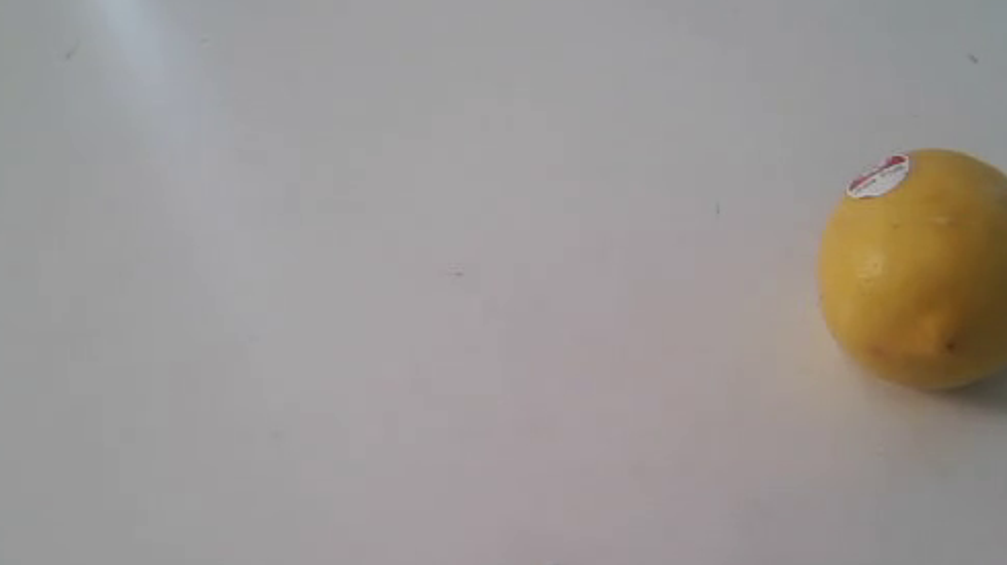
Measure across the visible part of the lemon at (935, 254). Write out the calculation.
Physical span ≈ 5.9 cm
Edges: (935, 151), (935, 389)
Span in the image = 389 - 151 = 238 px
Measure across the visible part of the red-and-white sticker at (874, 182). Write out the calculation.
Physical span ≈ 1.6 cm
Edges: (854, 196), (909, 161)
Span in the image = sqrt((909 - 854)^2 + (196 - 161)^2) = 65 px
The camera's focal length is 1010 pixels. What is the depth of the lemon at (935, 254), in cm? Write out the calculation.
Depth = focal length * physical span / span in the image = 1010 * 5.9 / 238 = 25.0 cm
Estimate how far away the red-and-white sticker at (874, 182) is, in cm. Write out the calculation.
Depth = focal length * physical span / span in the image = 1010 * 1.6 / 65 = 24.9 cm
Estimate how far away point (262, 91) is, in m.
0.402
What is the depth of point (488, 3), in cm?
42.9
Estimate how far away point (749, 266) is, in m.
0.308
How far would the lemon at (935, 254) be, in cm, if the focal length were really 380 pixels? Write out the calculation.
Depth = focal length * physical span / span in the image = 380 * 5.9 / 238 = 9.4 cm
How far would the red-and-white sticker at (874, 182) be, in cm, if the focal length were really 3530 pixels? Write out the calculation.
Depth = focal length * physical span / span in the image = 3530 * 1.6 / 65 = 86.9 cm
